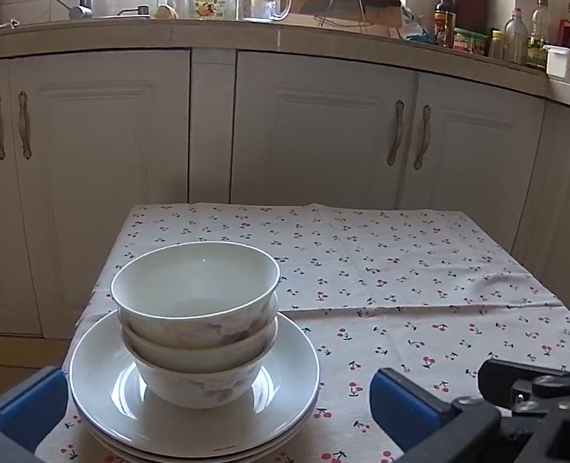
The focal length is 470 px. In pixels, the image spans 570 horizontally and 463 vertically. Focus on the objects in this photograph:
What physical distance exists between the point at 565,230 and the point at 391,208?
1.425ft

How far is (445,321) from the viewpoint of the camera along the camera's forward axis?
1.551 ft

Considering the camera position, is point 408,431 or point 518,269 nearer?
point 408,431

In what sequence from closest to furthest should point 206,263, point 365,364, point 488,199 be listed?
1. point 206,263
2. point 365,364
3. point 488,199

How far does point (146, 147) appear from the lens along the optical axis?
2.919 ft

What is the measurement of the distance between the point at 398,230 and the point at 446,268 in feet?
0.397

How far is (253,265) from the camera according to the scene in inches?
12.61

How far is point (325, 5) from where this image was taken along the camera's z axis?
1.192 m

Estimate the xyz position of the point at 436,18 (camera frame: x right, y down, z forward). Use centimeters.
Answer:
(48.3, -65.2, 127.3)

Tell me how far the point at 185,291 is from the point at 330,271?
0.849ft

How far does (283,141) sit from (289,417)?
716mm

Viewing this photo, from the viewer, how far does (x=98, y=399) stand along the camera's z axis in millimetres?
295

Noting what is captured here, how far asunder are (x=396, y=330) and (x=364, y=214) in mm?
309

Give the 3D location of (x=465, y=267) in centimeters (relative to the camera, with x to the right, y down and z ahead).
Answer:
(24.5, 4.5, 59.4)

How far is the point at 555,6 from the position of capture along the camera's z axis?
1.109 metres

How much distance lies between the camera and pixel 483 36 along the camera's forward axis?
1195 mm

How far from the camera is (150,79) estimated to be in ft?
2.737

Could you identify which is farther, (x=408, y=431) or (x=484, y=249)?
(x=484, y=249)

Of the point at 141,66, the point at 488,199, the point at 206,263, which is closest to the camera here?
the point at 206,263

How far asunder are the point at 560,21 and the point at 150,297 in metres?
1.419

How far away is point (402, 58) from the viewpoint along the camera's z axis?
33.72 inches

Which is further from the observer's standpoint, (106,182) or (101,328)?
(106,182)

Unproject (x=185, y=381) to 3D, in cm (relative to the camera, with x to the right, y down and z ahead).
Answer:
(-6.0, 9.2, 26.9)
